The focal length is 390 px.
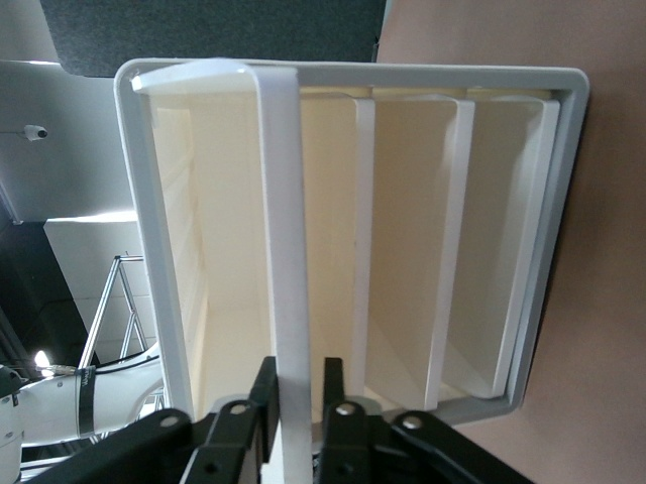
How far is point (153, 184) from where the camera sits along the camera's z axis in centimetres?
21.9

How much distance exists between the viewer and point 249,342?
0.405 metres

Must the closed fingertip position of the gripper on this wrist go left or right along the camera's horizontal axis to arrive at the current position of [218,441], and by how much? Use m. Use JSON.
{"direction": "left", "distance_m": 0.017}

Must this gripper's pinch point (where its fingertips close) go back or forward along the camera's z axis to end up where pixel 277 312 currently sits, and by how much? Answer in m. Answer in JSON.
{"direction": "back", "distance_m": 0.028}

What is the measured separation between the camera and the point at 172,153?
26.4 cm

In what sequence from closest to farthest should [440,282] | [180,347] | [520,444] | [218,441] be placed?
1. [218,441]
2. [180,347]
3. [440,282]
4. [520,444]

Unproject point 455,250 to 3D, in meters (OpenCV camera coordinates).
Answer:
(0.094, 0.003, 0.284)

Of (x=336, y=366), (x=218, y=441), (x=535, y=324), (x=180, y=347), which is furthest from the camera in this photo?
(x=535, y=324)

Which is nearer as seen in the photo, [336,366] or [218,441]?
[218,441]

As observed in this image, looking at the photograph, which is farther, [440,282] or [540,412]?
[540,412]

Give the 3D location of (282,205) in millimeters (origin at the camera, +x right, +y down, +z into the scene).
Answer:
(-14, -13, 128)

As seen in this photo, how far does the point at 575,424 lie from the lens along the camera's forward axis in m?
0.289

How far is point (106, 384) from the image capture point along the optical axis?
1.593ft

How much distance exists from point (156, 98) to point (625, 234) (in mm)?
296

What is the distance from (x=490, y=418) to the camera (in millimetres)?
343

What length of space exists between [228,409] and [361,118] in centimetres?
18.3

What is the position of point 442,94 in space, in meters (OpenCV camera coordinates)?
(0.075, -0.098, 0.250)

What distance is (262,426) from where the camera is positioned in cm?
12.4

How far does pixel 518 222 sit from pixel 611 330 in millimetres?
96

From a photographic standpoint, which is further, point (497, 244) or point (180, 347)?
point (497, 244)

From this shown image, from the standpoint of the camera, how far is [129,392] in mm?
490

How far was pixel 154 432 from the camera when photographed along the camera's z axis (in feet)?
0.345

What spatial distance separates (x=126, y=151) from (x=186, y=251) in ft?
0.325

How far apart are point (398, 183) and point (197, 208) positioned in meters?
0.204

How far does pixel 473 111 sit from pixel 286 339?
19.4 cm

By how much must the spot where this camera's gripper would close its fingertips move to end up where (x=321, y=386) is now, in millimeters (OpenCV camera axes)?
(7, 23, 74)

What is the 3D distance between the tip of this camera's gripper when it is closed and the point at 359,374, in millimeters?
150
